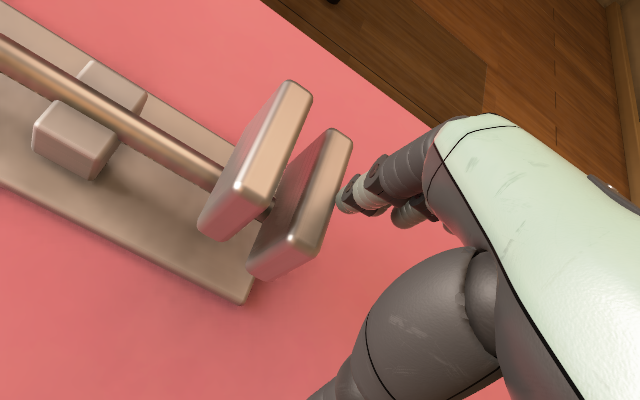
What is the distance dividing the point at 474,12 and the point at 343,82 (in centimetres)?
217.5

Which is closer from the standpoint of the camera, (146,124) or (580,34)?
(146,124)

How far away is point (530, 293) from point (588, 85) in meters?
3.07

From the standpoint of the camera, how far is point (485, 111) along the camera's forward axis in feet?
6.45

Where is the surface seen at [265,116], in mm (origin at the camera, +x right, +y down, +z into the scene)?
(-24, -37, 210)

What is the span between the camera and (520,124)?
2.08 m

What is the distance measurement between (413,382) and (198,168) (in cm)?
16.7

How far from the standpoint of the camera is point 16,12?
0.819ft

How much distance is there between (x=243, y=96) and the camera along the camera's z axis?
317mm

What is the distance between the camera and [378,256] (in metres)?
0.33

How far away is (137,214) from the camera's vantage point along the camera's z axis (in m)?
0.24

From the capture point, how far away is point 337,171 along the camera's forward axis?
0.23 metres

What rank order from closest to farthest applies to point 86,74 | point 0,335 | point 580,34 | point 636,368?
point 636,368 < point 0,335 < point 86,74 < point 580,34

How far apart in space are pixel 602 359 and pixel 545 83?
8.651ft

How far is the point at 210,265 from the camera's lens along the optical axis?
0.25 meters

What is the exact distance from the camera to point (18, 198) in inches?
8.70

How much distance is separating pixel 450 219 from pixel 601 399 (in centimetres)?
5.7

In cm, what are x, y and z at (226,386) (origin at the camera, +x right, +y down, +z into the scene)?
(-4.8, 9.5, 23.9)

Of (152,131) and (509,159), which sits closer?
(509,159)

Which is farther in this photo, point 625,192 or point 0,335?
point 625,192

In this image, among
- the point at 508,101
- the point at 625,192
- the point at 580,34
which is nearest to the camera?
the point at 508,101

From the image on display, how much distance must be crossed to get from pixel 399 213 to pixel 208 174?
3.85 inches

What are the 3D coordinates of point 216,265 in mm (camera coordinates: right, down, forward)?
(-56, 36, 255)
